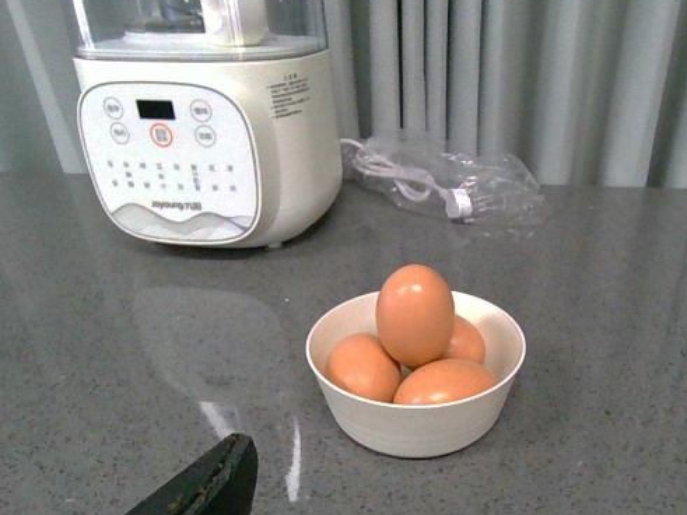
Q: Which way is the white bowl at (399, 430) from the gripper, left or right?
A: Left
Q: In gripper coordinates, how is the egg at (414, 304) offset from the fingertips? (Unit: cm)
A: Left by 1.4 cm, down by 6.1 cm, forward by 17.1 cm
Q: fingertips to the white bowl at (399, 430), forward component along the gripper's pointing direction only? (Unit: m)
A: 0.130 m
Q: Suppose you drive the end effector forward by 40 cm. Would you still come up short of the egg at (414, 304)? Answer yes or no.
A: No
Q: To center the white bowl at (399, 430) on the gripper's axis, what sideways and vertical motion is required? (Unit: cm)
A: Left by 2.1 cm, down by 10.8 cm
